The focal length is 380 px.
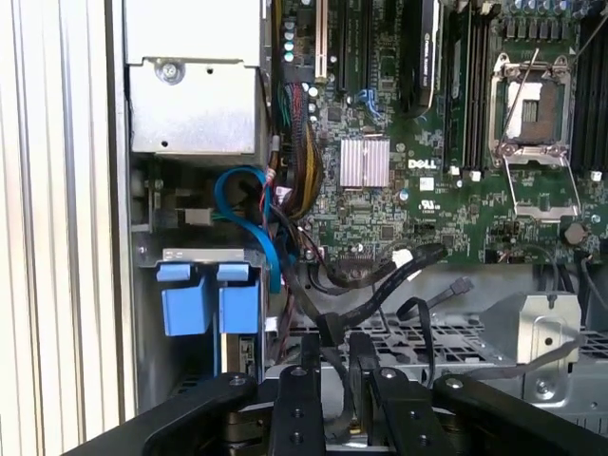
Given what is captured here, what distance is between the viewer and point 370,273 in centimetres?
34.6

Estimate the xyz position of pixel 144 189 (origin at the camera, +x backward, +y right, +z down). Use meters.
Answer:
(-0.213, -0.091, -0.025)

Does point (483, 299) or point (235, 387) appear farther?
point (483, 299)

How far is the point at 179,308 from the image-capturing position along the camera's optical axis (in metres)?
0.206

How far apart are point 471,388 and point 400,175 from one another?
26.1cm

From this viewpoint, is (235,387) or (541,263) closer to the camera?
(235,387)

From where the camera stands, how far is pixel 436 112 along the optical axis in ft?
1.100

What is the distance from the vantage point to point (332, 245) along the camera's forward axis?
34.4cm

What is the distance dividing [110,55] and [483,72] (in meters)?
0.294

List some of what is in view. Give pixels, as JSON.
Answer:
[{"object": "blue cable", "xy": [221, 198]}, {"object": "thin black wire", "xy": [335, 335]}]

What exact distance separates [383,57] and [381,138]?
70 mm

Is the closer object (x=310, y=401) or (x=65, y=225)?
(x=310, y=401)

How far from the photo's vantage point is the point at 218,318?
241 millimetres

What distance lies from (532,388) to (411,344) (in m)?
0.092

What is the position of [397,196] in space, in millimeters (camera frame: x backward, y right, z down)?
(-339, 83, -33)

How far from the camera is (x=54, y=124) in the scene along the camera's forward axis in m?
0.341

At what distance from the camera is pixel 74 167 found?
34.6 cm

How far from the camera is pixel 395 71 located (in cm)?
33.0
